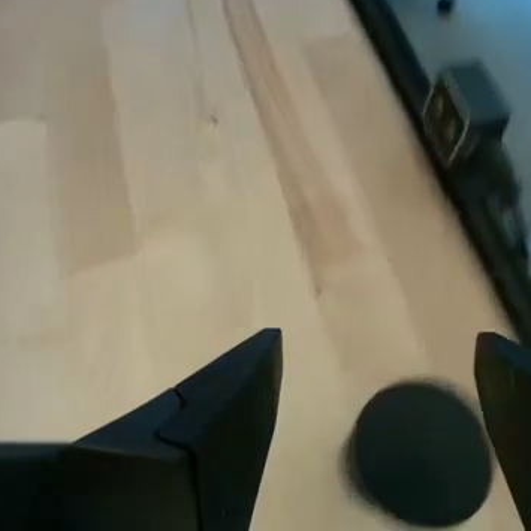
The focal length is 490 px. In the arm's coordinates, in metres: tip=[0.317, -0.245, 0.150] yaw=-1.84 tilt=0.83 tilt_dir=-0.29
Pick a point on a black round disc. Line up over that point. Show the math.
Black round disc: pixel (418, 450)
Going straight down, the gripper lands at: (359, 403)
Gap right in the picture ≈ 0.019 m
Gap up in the picture ≈ -0.015 m
Picture right, in the arm's axes = (cos(yaw), sin(yaw)) = (cos(-1.84), sin(-1.84)) = (-0.266, -0.964)
Picture up, in the arm's axes = (-sin(yaw), cos(yaw)) = (0.964, -0.266)
Move = gap right · picture right + gap up · picture up = 0.019 · (-0.266, -0.964) + (-0.015) · (0.964, -0.266) = (-0.020, -0.014) m
Target = tip + move = (0.317, -0.245) + (-0.020, -0.014) = (0.297, -0.259) m
Distance to move = √((-0.020)² + (-0.014)²) = 0.024 m
Lined up before the move (within 0.02 m)? 0.024 ≥ 0.02, so no
